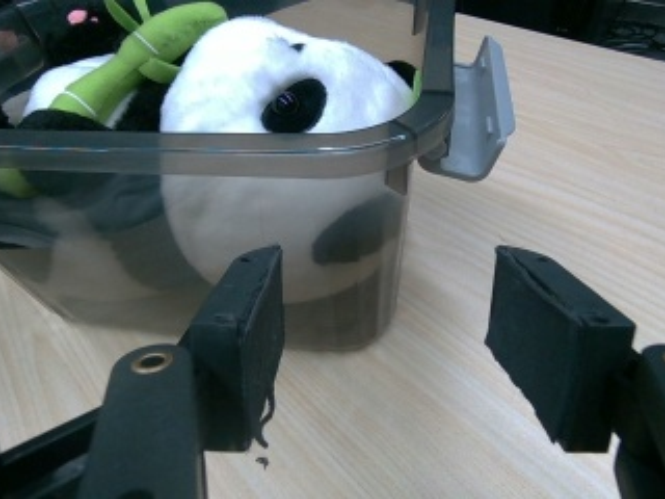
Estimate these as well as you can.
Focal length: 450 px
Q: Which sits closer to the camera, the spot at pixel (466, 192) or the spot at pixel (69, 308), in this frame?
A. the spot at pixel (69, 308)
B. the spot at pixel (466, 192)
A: A
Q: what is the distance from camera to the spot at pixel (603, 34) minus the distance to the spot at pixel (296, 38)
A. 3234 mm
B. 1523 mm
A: B
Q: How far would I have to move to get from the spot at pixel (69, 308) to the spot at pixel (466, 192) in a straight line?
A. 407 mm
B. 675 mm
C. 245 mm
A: C
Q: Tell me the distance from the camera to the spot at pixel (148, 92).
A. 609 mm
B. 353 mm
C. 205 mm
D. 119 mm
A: C
